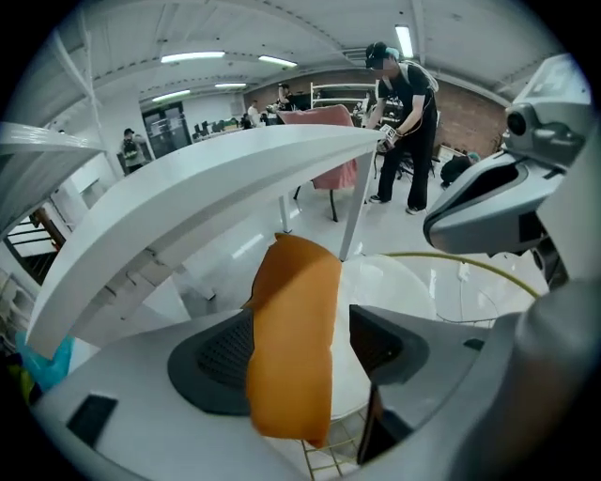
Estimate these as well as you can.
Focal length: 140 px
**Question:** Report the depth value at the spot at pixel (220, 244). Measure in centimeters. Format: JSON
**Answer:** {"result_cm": 106.1}

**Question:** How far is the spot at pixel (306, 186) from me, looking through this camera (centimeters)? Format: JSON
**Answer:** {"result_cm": 171.0}

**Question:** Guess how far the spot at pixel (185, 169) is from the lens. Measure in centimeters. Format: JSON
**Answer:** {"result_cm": 8.4}

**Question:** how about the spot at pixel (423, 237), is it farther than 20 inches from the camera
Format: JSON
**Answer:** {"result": true}

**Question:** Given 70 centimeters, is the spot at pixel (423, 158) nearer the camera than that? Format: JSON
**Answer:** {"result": false}

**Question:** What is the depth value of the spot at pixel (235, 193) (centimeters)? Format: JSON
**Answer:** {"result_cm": 12.6}

